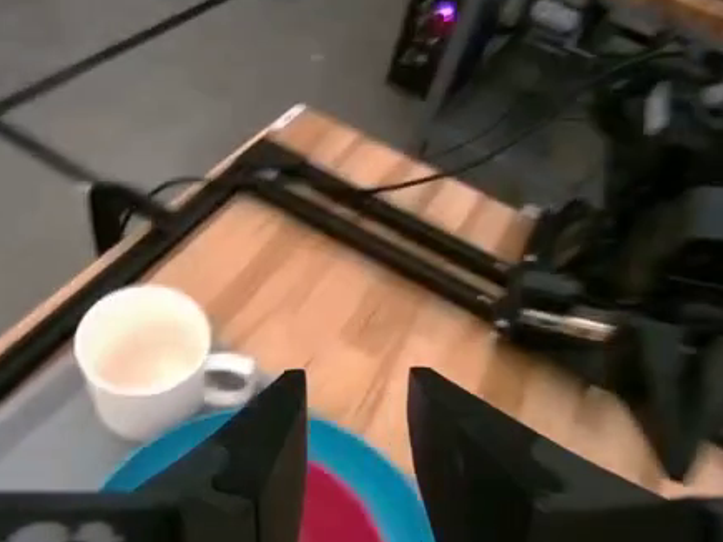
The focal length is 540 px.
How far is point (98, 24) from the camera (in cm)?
240.3
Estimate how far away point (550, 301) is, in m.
0.49
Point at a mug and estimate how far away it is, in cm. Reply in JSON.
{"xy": [148, 359], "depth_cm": 34.7}
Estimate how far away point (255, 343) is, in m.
0.47
